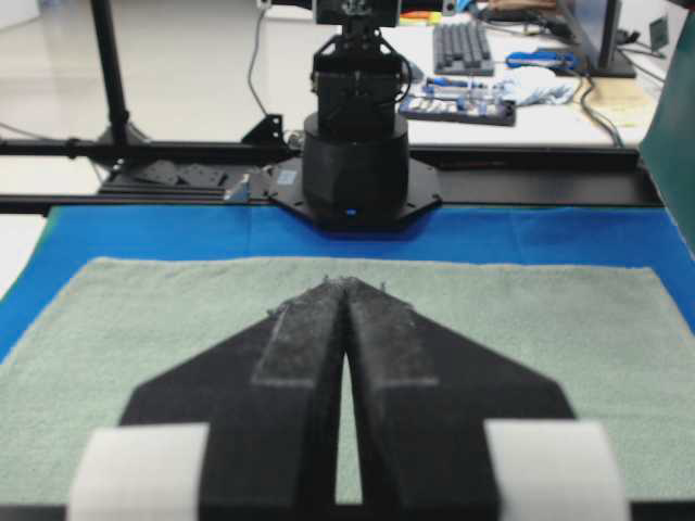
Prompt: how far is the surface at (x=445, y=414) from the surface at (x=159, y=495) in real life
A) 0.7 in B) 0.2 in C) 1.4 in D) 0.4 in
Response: C)

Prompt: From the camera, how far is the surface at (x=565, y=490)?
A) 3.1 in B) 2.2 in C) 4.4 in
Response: A)

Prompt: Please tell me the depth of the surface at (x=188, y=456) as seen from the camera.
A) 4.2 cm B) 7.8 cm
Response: B)

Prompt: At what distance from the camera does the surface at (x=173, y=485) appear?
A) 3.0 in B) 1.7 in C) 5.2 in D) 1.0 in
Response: A)

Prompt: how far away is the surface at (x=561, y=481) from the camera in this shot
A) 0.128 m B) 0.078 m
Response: B)

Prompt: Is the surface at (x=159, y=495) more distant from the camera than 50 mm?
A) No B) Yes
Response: B)

